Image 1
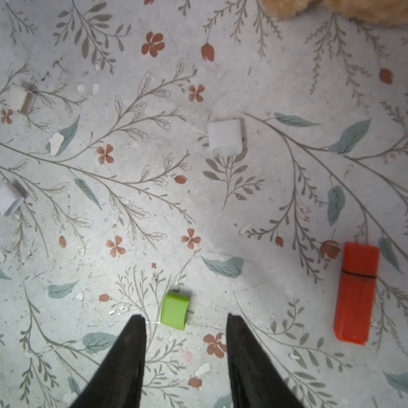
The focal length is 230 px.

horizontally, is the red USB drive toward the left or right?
Right.

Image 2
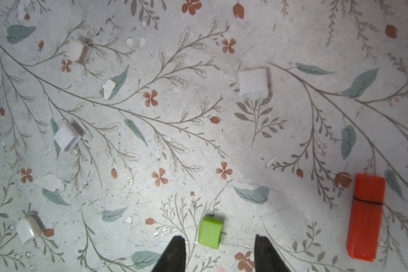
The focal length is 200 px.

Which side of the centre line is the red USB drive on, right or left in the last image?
Right.

